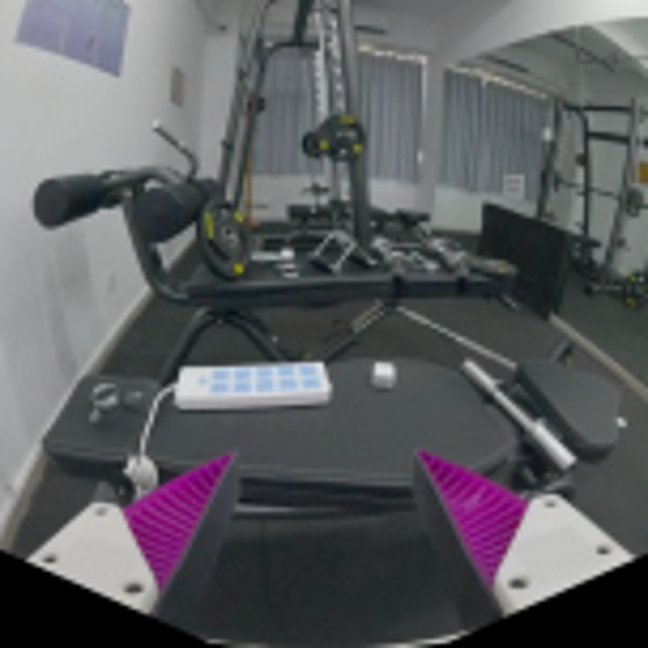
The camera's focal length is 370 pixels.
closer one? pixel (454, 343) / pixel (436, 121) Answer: It looks like pixel (454, 343) is nearer.
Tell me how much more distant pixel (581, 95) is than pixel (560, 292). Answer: Roughly 1.50 m.
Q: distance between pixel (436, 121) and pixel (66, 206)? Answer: About 4.79 m, straight-line.
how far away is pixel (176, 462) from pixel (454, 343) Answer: Roughly 1.84 m.
